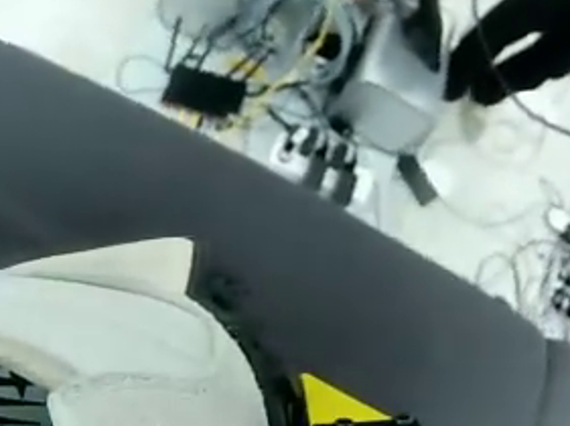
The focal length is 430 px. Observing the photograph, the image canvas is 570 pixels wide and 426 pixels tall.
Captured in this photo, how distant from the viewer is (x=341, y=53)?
41.13 inches

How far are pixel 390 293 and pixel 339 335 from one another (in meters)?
0.057

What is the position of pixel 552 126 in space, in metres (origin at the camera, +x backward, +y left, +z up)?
(-1.603, -1.185, 0.382)

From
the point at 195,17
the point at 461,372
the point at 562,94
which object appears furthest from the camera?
the point at 562,94

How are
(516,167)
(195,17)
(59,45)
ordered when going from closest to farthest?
(195,17) < (59,45) < (516,167)

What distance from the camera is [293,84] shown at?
3.508 ft

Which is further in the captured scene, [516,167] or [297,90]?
[516,167]

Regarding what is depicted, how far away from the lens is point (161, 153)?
12.16 inches

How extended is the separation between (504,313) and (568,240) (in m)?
1.452

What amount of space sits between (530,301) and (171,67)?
1.402 metres

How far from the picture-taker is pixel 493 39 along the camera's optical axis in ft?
3.753

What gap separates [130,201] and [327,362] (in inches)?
7.28

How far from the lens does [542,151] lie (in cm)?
158.2

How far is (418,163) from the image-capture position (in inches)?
49.87

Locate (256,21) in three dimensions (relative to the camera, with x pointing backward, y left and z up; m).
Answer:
(-1.004, 0.069, 0.484)

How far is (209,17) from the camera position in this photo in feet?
3.134

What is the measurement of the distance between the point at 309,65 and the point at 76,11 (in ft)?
2.438

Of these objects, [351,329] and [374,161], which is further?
[374,161]

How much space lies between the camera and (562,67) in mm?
1000

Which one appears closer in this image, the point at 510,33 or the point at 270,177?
the point at 270,177

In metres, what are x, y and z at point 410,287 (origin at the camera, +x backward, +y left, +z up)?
(-0.342, -0.105, -0.061)

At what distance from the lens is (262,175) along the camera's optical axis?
32.9 cm

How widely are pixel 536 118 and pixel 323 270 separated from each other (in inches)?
66.44
